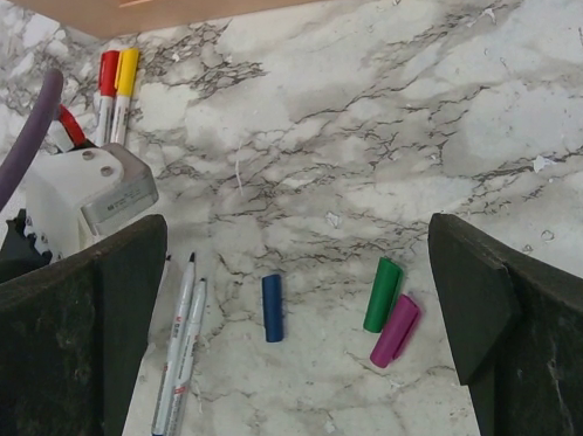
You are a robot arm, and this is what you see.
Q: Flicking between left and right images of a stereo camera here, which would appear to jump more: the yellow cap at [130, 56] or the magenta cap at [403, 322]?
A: the magenta cap
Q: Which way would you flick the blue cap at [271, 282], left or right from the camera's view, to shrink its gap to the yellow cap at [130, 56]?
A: left
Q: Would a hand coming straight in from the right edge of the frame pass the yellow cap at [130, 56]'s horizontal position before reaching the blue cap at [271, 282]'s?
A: no
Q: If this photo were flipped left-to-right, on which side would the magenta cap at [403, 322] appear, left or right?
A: left
